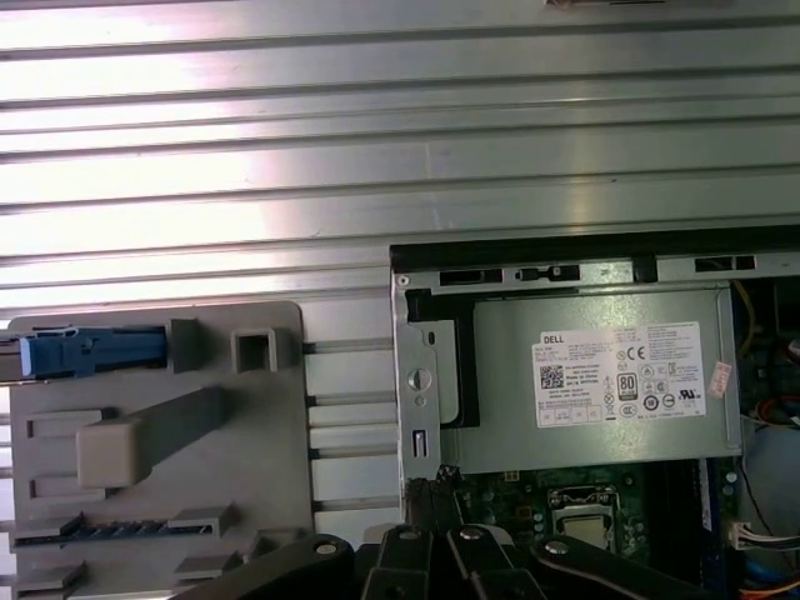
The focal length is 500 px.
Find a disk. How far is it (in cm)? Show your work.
Location: (94, 351)
Edge pixels: (91, 328), (95, 373)
Apparent size = √((95 − 91)² + (373 − 328)²) = 45 px
True size ≈ 2.3 cm
Distance from the camera = focal length × true size ÷ apparent size = 500 × 2.3 ÷ 45 = 25.6 cm
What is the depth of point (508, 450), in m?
0.22
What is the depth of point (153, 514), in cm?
36.1
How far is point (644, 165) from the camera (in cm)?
38.4
